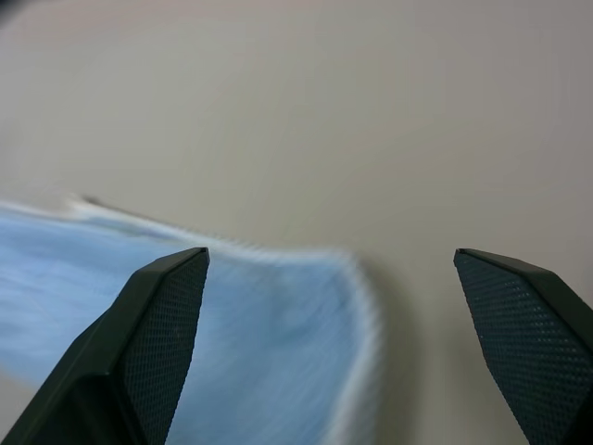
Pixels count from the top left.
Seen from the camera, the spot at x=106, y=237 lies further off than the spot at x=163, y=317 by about 16.9 centimetres.
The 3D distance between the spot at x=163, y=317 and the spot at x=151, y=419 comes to 1.8 centimetres.
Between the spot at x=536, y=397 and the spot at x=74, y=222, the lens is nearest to the spot at x=536, y=397.
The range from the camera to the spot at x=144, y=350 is 6.3 centimetres.
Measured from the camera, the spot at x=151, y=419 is 6.5 centimetres away.
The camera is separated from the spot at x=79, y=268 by 23.4 centimetres.
